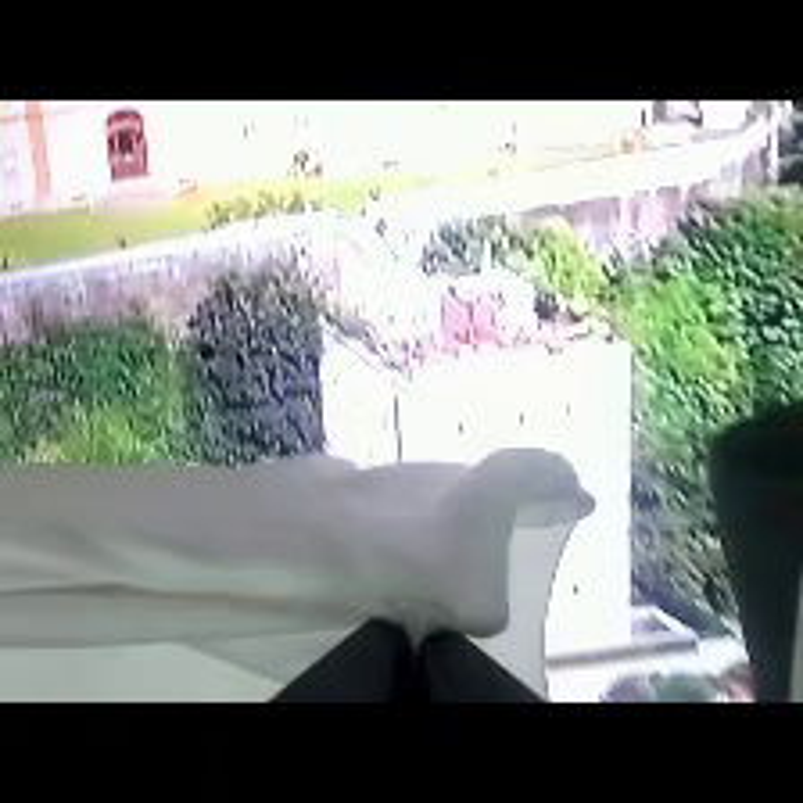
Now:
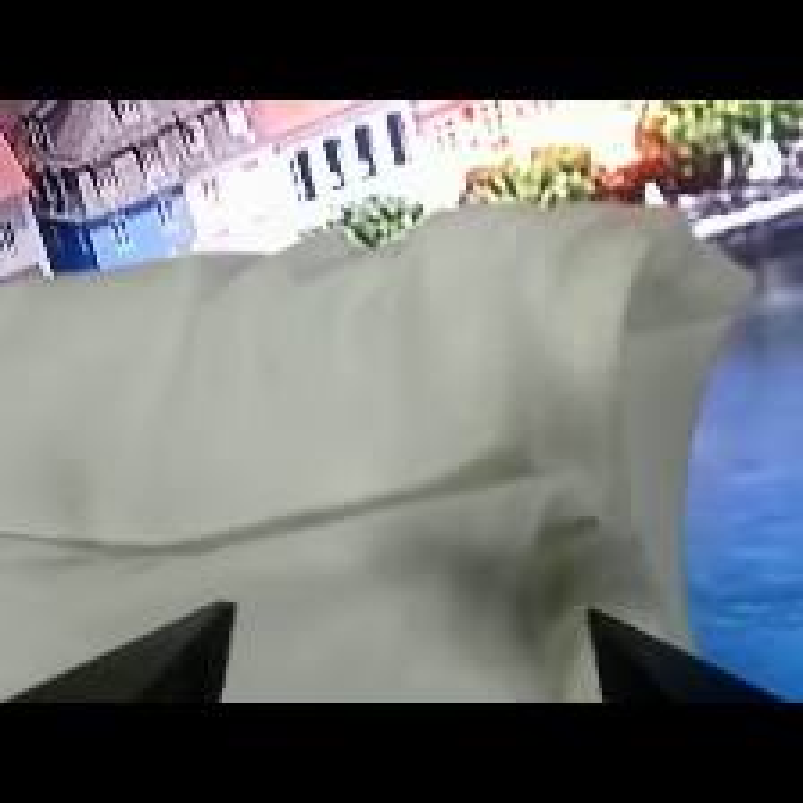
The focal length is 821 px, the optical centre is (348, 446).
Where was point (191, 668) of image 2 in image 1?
on the gripper
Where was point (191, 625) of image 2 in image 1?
on the gripper
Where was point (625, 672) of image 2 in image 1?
on the gripper
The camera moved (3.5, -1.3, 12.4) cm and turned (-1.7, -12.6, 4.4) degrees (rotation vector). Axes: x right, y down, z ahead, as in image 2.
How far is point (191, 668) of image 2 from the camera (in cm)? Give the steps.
Same point in image 1: it moves with the camera, so can't triangulate
Depth by eye ≈ 14.2 cm
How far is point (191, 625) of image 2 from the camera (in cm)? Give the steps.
Same point in image 1: it moves with the camera, so can't triangulate
Depth by eye ≈ 14.8 cm
